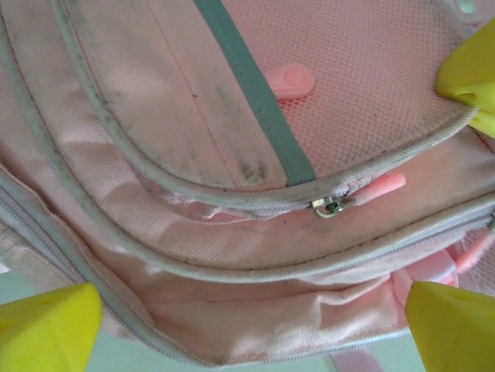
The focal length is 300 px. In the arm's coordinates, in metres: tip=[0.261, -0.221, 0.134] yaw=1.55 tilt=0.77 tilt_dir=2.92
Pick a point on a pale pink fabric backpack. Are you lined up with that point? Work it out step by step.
Pale pink fabric backpack: at (244, 226)
Spot straight below the gripper: (231, 289)
Gap right in the picture: about 0.002 m
Gap up in the picture: about 0.026 m
Picture right, in the arm's axes = (cos(yaw), sin(yaw)) = (cos(1.55), sin(1.55)) = (0.021, 1.000)
Picture up, in the arm's axes = (-sin(yaw), cos(yaw)) = (-1.000, 0.021)
Move = gap right * picture right + gap up * picture up = 0.002 * (0.021, 1.000) + 0.026 * (-1.000, 0.021) = (-0.026, 0.003) m
New position = tip + move = (0.261, -0.221) + (-0.026, 0.003) = (0.235, -0.218) m
Length of the move = sqrt((-0.026)^2 + 0.003^2) = 0.026 m
Lined up (within 0.02 m)? 0.026 >= 0.02, so no
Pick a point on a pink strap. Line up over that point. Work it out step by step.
Pink strap: at (351, 360)
Spot straight below the gripper: (231, 289)
Gap right in the picture: about 0.089 m
Gap up in the picture: about -0.050 m
Picture right, in the arm's axes = (cos(yaw), sin(yaw)) = (cos(1.55), sin(1.55)) = (0.021, 1.000)
Picture up, in the arm's axes = (-sin(yaw), cos(yaw)) = (-1.000, 0.021)
Move = gap right * picture right + gap up * picture up = 0.089 * (0.021, 1.000) + (-0.050) * (-1.000, 0.021) = (0.052, 0.088) m
New position = tip + move = (0.261, -0.221) + (0.052, 0.088) = (0.313, -0.133) m
Length of the move = sqrt(0.052^2 + 0.088^2) = 0.102 m
Lined up to begin with (within 0.02 m)? 0.102 >= 0.02, so no
